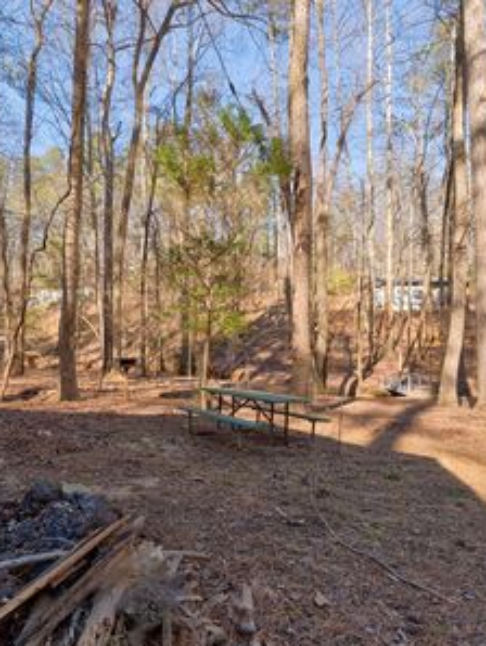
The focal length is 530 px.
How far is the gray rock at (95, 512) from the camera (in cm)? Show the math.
Edge pixels: (84, 524), (118, 512)
True span ≈ 20.3 cm
Span in pixels = √((118 - 84)² + (524 - 512)²) = 36 px
Depth = focal length × true span / span in pixels = 530 × 20.3 / 36 = 298.9 cm
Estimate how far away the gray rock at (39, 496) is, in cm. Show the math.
Edge pixels: (20, 508), (61, 483)
True span ≈ 29.3 cm
Span in pixels = √((61 - 20)² + (508 - 483)²) = 48 px
Depth = focal length × true span / span in pixels = 530 × 29.3 / 48 = 323.5 cm
